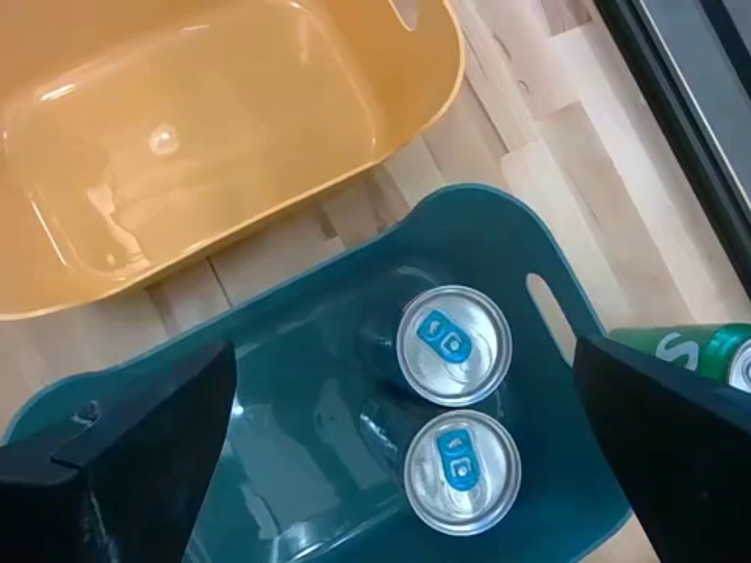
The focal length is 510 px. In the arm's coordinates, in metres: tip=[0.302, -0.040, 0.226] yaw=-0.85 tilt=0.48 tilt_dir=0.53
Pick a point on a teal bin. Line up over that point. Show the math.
Teal bin: pixel (304, 502)
Spot straight below the gripper: (349, 344)
Offset right in the image ≈ -0.028 m
Offset up in the image ≈ -0.102 m
Image right, in the arm's axes = (cos(yaw), sin(yaw)) = (cos(-0.85), sin(-0.85)) = (0.660, -0.751)
Image up, in the arm's axes = (-sin(yaw), cos(yaw)) = (0.751, 0.660)
Move = offset right · image right + offset up · image up = -0.028 · (0.660, -0.751) + (-0.102) · (0.751, 0.660) = (-0.095, -0.046) m
New position = tip + move = (0.302, -0.040) + (-0.095, -0.046) = (0.207, -0.086) m
Distance to move = √((-0.095)² + (-0.046)²) = 0.106 m
Lined up before the move (within 0.02 m)? 0.106 ≥ 0.02, so no
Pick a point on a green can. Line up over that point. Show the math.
Green can: pixel (739, 354)
Spot straight below the gripper: (349, 344)
Offset right in the image ≈ 0.193 m
Offset up in the image ≈ -0.002 m
Image right, in the arm's axes = (cos(yaw), sin(yaw)) = (cos(-0.85), sin(-0.85)) = (0.660, -0.751)
Image up, in the arm's axes = (-sin(yaw), cos(yaw)) = (0.751, 0.660)
Move = offset right · image right + offset up · image up = 0.193 · (0.660, -0.751) + (-0.002) · (0.751, 0.660) = (0.126, -0.146) m
New position = tip + move = (0.302, -0.040) + (0.126, -0.146) = (0.428, -0.186) m
Distance to move = √(0.126² + (-0.146)²) = 0.193 m
Lined up before the move (within 0.02 m)? 0.193 ≥ 0.02, so no
